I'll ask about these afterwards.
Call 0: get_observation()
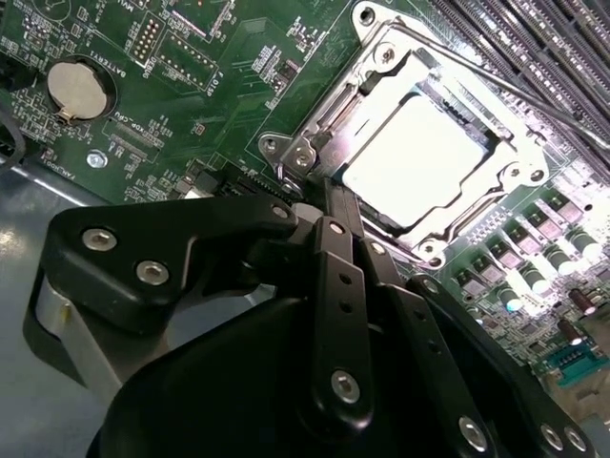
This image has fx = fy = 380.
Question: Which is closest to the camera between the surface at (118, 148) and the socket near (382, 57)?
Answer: The socket near (382, 57).

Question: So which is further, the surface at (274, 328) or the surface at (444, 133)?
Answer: The surface at (444, 133).

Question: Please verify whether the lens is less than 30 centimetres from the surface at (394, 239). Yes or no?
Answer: Yes.

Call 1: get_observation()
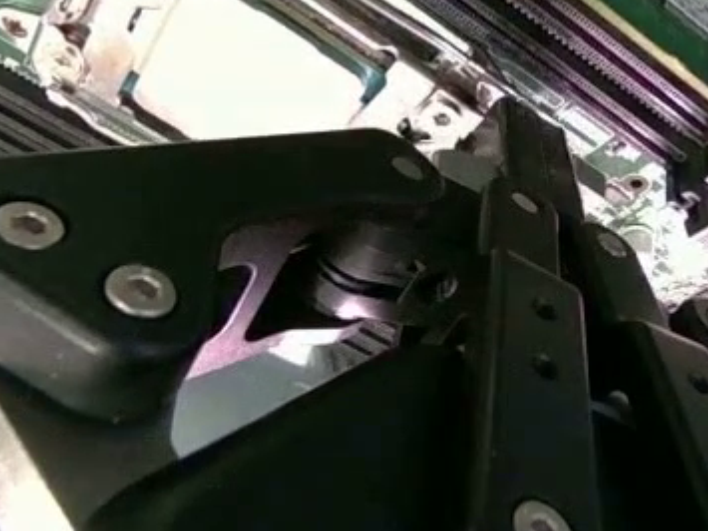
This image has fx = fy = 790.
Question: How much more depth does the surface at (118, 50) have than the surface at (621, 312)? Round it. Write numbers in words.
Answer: Six centimetres.

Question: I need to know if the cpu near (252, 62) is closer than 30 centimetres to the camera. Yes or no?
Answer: Yes.

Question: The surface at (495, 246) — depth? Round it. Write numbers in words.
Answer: Ten centimetres.

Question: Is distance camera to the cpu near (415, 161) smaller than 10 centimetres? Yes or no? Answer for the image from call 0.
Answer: No.

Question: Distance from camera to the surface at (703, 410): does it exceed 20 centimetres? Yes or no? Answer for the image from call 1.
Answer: No.

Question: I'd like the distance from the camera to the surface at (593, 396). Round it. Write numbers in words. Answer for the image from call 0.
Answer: Twenty centimetres.

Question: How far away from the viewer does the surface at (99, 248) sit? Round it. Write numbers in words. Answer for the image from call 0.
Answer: Seven centimetres.

